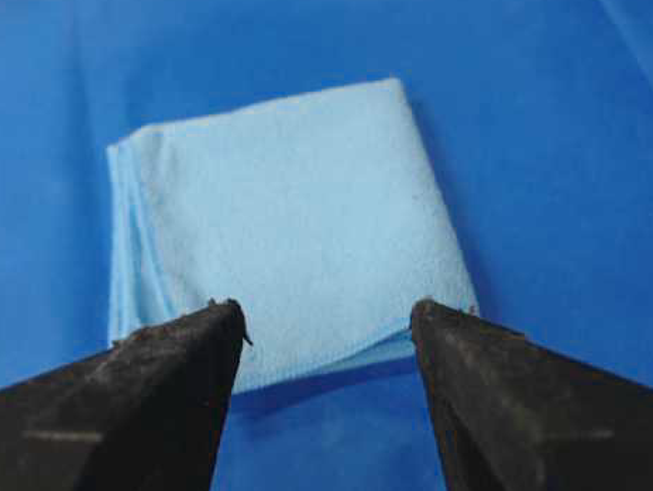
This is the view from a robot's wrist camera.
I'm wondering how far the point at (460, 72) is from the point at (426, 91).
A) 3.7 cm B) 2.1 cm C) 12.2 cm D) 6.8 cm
B) 2.1 cm
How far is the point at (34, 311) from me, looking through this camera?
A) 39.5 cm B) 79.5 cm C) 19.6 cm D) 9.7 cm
A) 39.5 cm
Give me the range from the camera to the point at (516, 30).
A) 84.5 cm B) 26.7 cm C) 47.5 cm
C) 47.5 cm
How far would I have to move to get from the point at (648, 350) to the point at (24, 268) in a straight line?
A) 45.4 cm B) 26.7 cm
B) 26.7 cm
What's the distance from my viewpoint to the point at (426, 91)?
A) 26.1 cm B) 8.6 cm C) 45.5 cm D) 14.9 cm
C) 45.5 cm
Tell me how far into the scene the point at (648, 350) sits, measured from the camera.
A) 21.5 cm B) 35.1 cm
B) 35.1 cm
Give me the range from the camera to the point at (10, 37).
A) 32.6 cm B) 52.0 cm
B) 52.0 cm
